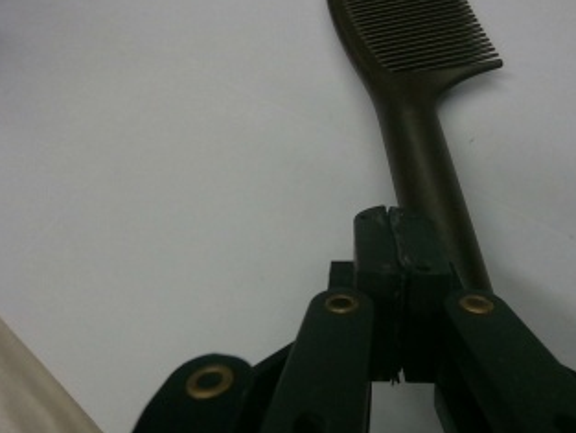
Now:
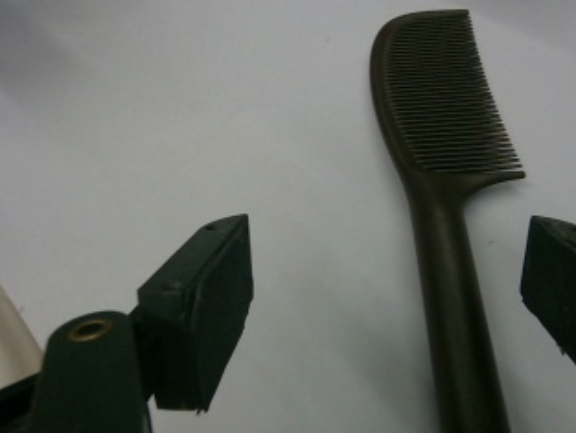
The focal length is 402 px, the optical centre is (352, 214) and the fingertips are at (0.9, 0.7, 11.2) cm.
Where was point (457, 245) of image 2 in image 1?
[433, 143]
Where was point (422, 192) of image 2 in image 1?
[388, 93]
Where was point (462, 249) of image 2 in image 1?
[439, 147]
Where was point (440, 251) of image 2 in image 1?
[415, 152]
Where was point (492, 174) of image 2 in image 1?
[466, 67]
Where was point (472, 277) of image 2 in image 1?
[448, 172]
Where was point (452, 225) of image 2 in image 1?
[422, 121]
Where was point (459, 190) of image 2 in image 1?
[429, 88]
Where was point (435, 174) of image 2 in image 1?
[402, 74]
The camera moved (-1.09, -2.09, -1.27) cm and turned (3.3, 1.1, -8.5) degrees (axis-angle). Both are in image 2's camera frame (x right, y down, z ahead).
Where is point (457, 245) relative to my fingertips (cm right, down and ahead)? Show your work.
In image 1: (433, 143)
Lens distortion: small
Corrected for the turn = (433, 143) rotated by (-3.3, -1.1, 8.5) degrees = (432, 179)
Parallax in y = 179 - 245 = -66 px
Pixels from centre = 179 - 214 = -35 px
Depth = (focal length × move down - pixels from centre × move ahead) / parallax = (402 × (-2.09) - (-35) × (-1.27)) / (-66) = (-840.18 - 44.45) / (-66) = -884.63 / (-66) = 13.4 cm
Right of the camera = (x - centre x) × depth / focal length = (457 - 352) × 13.4 / 402 = 3.5 cm
Down from the camera = (y - centre y) × depth / focal length = (245 - 214) × 13.4 / 402 = 1.0 cm
From the fingertips = (right, down, depth) - fingertips = (3.5, 1.0, 13.4) - (0.9, 0.7, 11.2) = (2.6, 0.3, 2.2) cm
Between the fingers? no
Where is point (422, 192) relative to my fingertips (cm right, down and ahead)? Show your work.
In image 1: (388, 93)
Lens distortion: small
Corrected for the turn = (388, 93) rotated by (-3.3, -1.1, 8.5) degrees = (395, 124)
Parallax in y = 124 - 192 = -68 px
Pixels from centre = 124 - 214 = -90 px
Depth = (focal length × move down - pixels from centre × move ahead) / parallax = (402 × (-2.09) - (-90) × (-1.27)) / (-68) = (-840.18 - 114.3) / (-68) = -954.48 / (-68) = 14.0 cm
Right of the camera = (x - centre x) × depth / focal length = (422 - 352) × 14.0 / 402 = 2.4 cm
Down from the camera = (y - centre y) × depth / focal length = (192 - 214) × 14.0 / 402 = -0.8 cm
From the fingertips = (right, down, depth) - fingertips = (2.4, -0.8, 14.0) - (0.9, 0.7, 11.2) = (1.5, -1.5, 2.8) cm
Between the fingers? no
